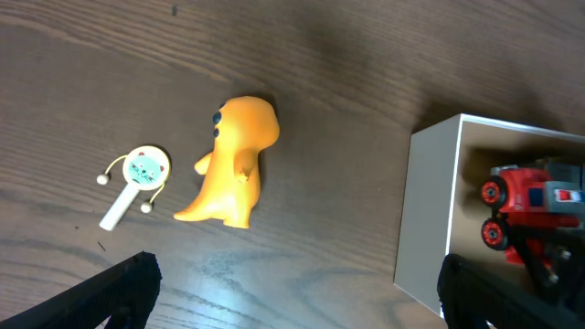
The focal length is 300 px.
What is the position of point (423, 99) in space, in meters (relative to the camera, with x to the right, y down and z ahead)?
(0.166, -0.085, 0.383)

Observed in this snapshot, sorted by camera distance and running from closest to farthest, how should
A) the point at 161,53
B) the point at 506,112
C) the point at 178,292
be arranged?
the point at 178,292 → the point at 161,53 → the point at 506,112

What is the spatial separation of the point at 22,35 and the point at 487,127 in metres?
0.525

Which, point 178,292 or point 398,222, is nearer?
point 178,292

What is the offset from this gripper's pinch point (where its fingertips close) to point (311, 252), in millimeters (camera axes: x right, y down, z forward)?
(20, 70, 255)

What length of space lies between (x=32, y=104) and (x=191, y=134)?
7.22 inches

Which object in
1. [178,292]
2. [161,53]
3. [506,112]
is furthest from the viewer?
[506,112]

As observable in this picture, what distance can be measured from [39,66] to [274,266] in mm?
360

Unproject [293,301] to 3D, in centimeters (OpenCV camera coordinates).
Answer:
(-0.2, 15.8, 34.3)

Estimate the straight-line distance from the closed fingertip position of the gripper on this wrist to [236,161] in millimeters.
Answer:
200

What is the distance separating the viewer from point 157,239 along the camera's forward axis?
1.101ft

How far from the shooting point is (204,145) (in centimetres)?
35.1

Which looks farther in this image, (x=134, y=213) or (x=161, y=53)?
(x=161, y=53)

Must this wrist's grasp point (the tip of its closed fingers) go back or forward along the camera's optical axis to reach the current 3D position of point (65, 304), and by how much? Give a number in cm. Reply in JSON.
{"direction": "back", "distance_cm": 3.3}

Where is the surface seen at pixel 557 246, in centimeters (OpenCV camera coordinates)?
(20.7, 6.4, 23.2)

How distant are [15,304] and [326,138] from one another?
0.388 m

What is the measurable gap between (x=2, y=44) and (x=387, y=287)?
21.00 inches

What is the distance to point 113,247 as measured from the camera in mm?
330

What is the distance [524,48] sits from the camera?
405mm

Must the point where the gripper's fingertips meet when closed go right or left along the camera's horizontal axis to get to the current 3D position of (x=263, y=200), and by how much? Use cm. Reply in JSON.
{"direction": "left", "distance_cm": 3.6}

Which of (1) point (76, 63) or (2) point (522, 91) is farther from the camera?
(2) point (522, 91)

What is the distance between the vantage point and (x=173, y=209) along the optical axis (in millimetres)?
340

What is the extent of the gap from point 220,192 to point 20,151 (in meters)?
0.245

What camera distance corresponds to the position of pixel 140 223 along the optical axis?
335 mm

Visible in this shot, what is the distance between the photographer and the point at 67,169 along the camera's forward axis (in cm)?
33.4

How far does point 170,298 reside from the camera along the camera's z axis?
0.331m

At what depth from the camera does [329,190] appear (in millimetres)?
360
